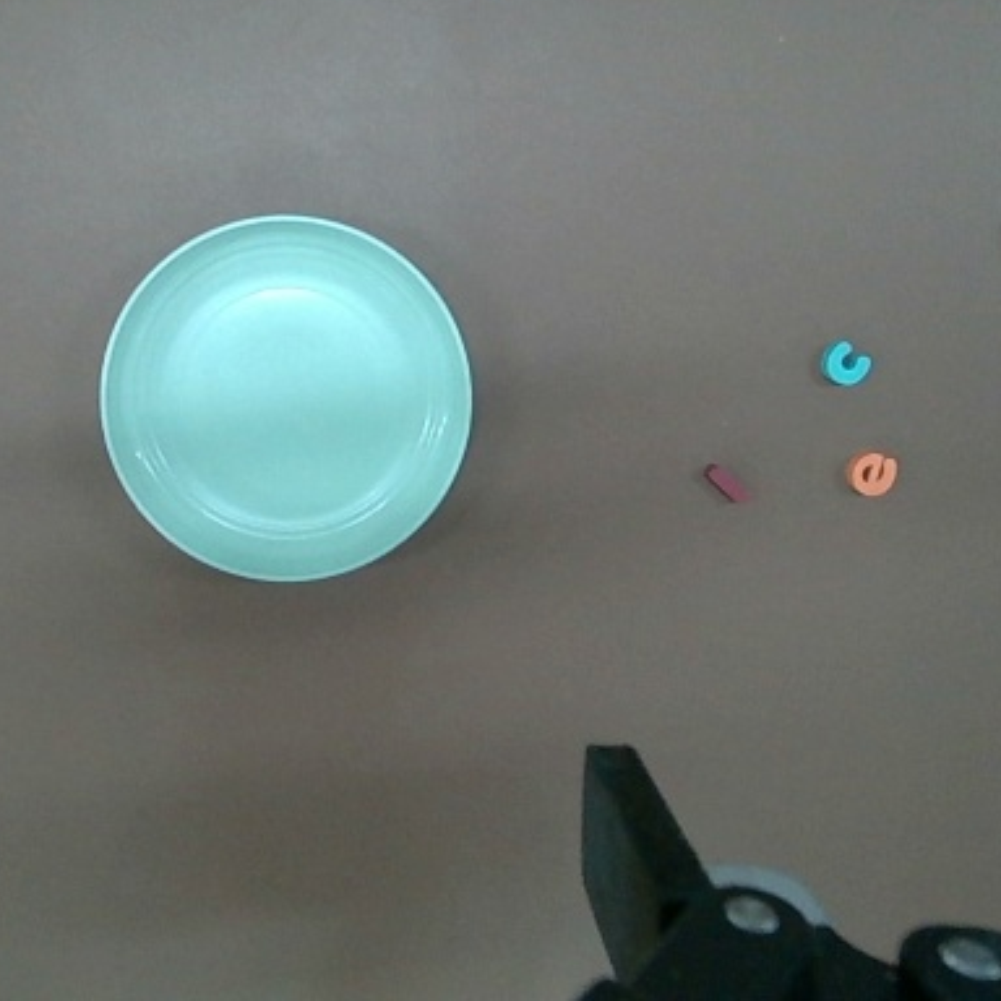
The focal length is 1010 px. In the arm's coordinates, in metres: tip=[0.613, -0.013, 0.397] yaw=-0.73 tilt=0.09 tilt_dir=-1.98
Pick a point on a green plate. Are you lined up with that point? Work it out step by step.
Green plate: pixel (282, 376)
Spot straight below the gripper: (313, 376)
Offset right in the picture ≈ -0.016 m
Offset up in the picture ≈ 0.000 m
Picture right, in the arm's axes = (cos(yaw), sin(yaw)) = (cos(-0.73), sin(-0.73)) = (0.745, -0.667)
Picture up, in the arm's axes = (-sin(yaw), cos(yaw)) = (0.667, 0.745)
Move = offset right · picture right + offset up · picture up = -0.016 · (0.745, -0.667) + 0.000 · (0.667, 0.745) = (-0.012, 0.011) m
Target = tip + move = (0.613, -0.013) + (-0.012, 0.011) = (0.601, -0.002) m
Distance to move = √((-0.012)² + 0.011²) = 0.016 m
Lined up (within 0.02 m)? 0.016 < 0.02, so yes
